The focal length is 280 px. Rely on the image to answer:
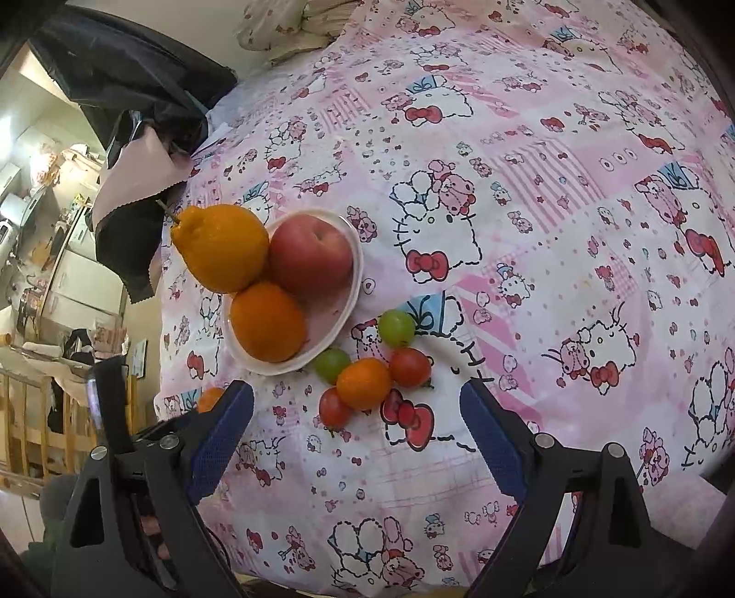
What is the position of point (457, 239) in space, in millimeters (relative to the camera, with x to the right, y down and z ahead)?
(95, -62, 247)

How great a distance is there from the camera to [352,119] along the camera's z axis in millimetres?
383

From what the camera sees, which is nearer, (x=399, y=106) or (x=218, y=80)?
(x=399, y=106)

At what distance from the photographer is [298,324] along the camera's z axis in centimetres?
26.4

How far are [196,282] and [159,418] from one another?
0.242m

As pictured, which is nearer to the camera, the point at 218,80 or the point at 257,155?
the point at 257,155

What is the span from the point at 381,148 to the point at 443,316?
242 mm

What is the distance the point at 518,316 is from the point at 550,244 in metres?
0.070

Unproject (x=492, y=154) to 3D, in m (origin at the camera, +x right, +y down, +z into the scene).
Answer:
(0.143, -0.159, 0.241)

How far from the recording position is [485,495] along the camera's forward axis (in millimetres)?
155

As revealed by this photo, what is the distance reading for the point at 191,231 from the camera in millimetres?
194

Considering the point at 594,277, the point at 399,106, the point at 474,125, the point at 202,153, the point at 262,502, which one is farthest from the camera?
the point at 202,153

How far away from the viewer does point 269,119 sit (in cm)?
52.8

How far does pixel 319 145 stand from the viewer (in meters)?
0.404

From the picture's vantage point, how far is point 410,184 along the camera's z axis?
29.3cm

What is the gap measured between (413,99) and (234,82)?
1.296 metres

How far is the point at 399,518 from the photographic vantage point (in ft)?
0.580

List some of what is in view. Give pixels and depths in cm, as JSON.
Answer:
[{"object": "apple", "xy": [311, 258], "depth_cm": 24.5}, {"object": "white bowl", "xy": [356, 276], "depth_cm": 26.6}]
